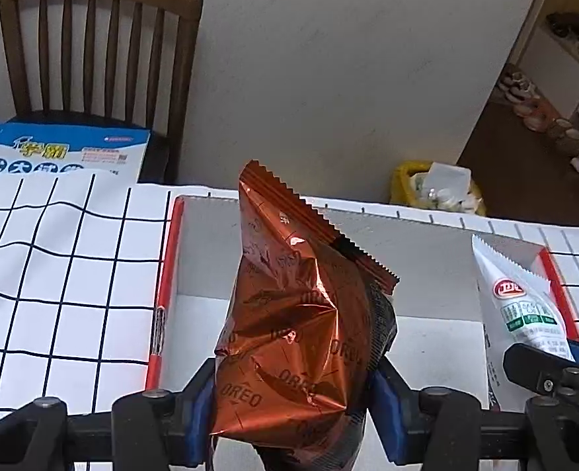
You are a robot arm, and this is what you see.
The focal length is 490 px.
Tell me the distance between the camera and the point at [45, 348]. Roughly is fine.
32 cm.

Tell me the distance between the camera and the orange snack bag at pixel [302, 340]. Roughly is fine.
12 cm.

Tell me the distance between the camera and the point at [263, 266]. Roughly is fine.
14 cm.

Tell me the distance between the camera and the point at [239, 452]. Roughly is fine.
29 cm.

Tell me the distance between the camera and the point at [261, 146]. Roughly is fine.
123 cm.

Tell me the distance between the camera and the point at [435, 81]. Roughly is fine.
114 cm.

